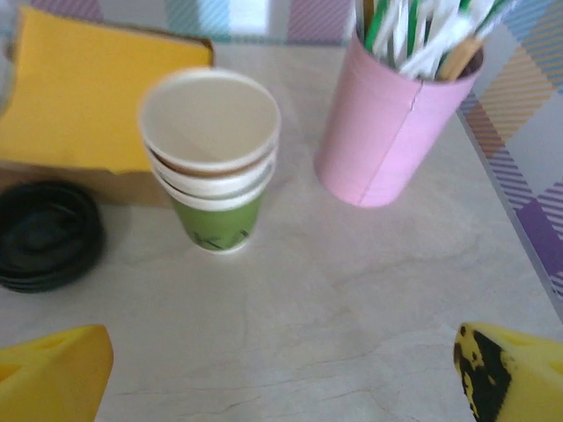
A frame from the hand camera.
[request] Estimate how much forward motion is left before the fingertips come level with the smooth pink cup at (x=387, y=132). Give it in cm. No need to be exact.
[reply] About 21 centimeters.
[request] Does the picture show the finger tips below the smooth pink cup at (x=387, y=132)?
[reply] Yes.
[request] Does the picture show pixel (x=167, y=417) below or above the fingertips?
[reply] Pixel (x=167, y=417) appears below the fingertips in the picture.
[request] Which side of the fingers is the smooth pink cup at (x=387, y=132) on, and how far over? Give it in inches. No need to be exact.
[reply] Roughly 3 inches to the right.
